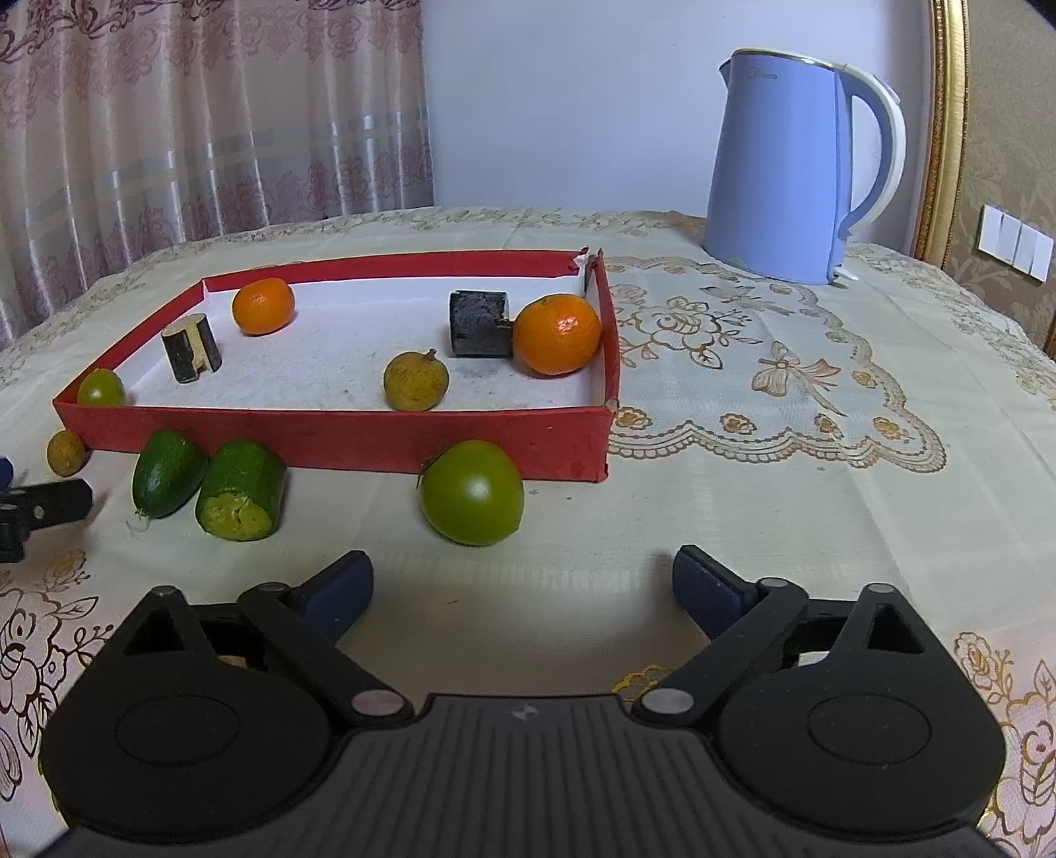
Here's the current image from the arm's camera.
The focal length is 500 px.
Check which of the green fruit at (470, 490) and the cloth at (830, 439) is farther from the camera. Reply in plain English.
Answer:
Of the green fruit at (470, 490) and the cloth at (830, 439), the one sitting further away is the cloth.
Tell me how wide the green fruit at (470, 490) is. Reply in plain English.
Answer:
The green fruit at (470, 490) is roughly 1.4 inches across.
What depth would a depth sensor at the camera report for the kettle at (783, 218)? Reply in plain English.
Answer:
The camera's distance to the kettle at (783, 218) comes out to 15.2 inches.
